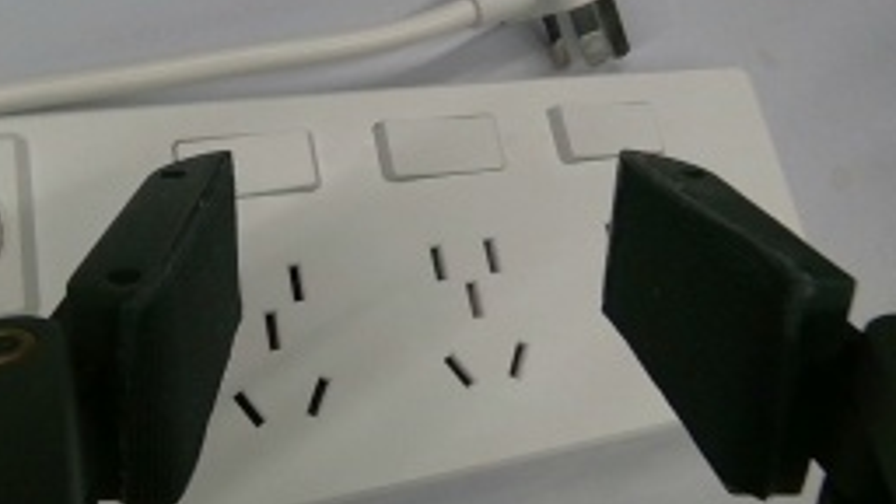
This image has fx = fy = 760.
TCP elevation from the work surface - 7.6 cm
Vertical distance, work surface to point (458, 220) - 2.7 cm
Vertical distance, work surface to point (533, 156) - 2.7 cm
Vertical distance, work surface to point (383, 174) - 2.6 cm
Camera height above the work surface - 17.8 cm
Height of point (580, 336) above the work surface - 2.7 cm
